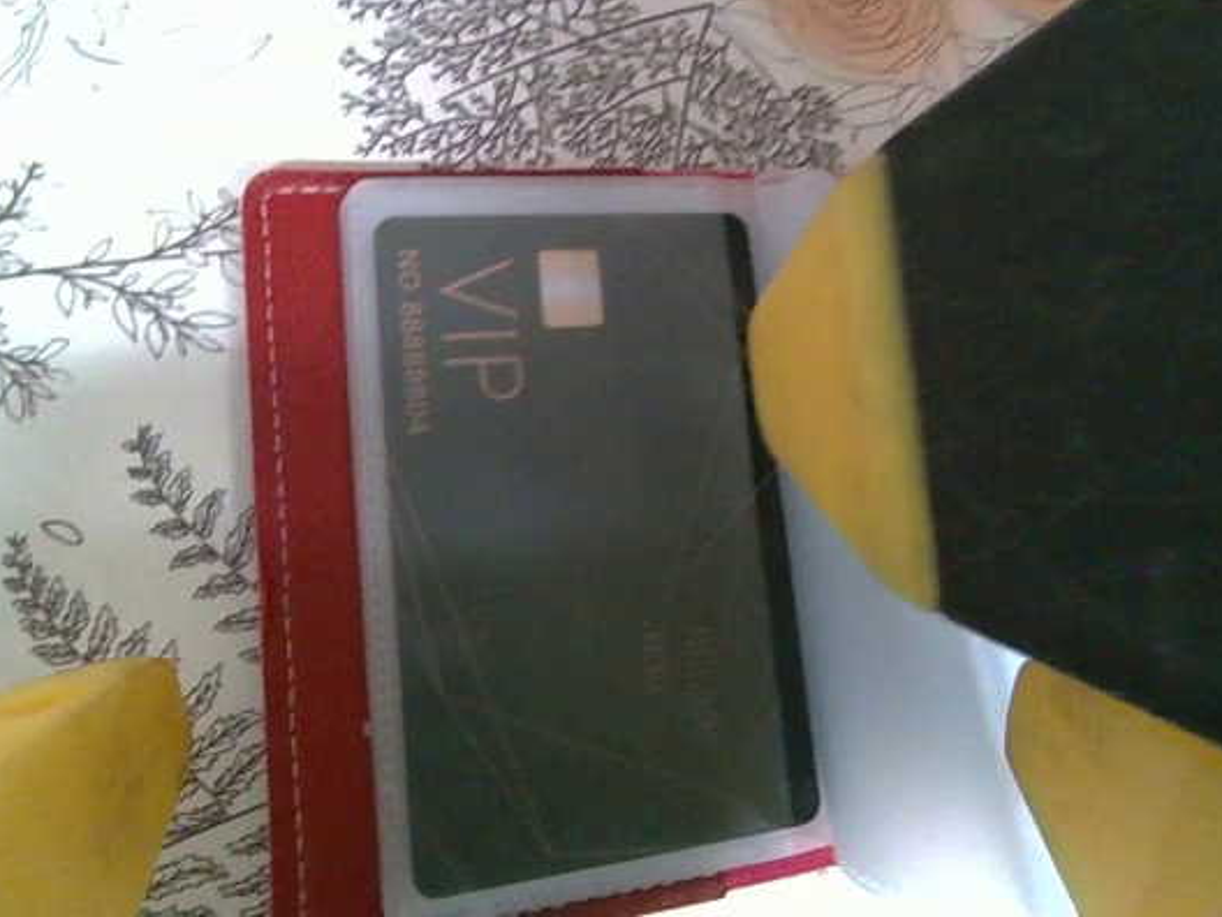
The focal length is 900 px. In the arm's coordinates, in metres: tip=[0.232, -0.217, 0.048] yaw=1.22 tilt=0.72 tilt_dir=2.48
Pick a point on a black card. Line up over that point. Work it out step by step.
Black card: at (561, 570)
Spot straight below the gripper: (582, 668)
Gap right in the picture ≈ -0.003 m
Gap up in the picture ≈ 0.012 m
Picture right, in the arm's axes = (cos(yaw), sin(yaw)) = (cos(1.22), sin(1.22)) = (0.344, 0.939)
Picture up, in the arm's axes = (-sin(yaw), cos(yaw)) = (-0.939, 0.344)
Move = gap right × picture right + gap up × picture up = -0.003 × (0.344, 0.939) + 0.012 × (-0.939, 0.344) = (-0.012, 0.001) m
New position = tip + move = (0.232, -0.217) + (-0.012, 0.001) = (0.220, -0.216) m
Distance to move = √((-0.012)² + 0.001²) = 0.012 m
Lined up before moving (within 0.02 m)? 0.012 < 0.02, so yes
